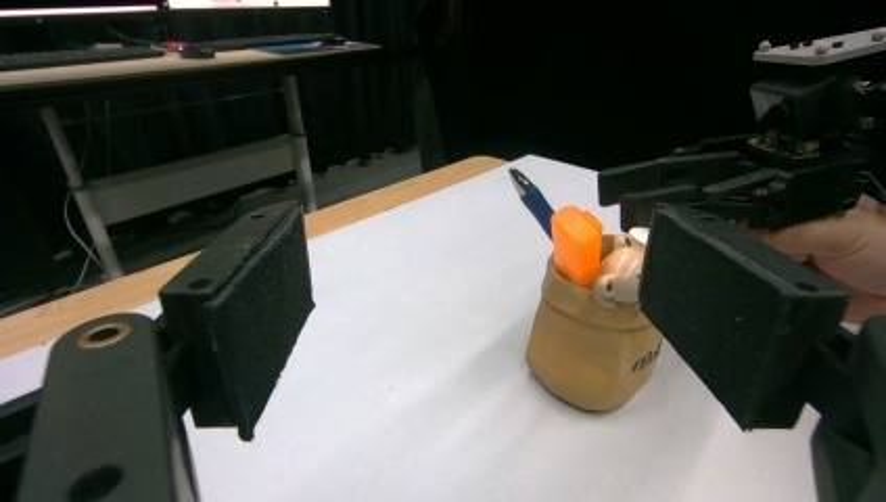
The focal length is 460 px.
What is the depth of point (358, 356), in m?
0.311
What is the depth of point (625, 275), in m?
0.216
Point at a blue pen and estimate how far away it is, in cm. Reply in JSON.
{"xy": [535, 203], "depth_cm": 26.1}
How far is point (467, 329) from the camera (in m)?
0.334
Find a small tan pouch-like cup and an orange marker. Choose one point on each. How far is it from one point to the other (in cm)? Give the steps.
Small tan pouch-like cup: at (594, 341), depth ≈ 24.4 cm
Orange marker: at (577, 226), depth ≈ 22.0 cm
Offset in the image plane ≈ 6.3 cm
Depth offset = 24.4 - 22.0 = 2.4 cm
Total distance = √(offset in the image plane² + depth offset²) = √(6.3² + 2.4²) = 6.7 cm
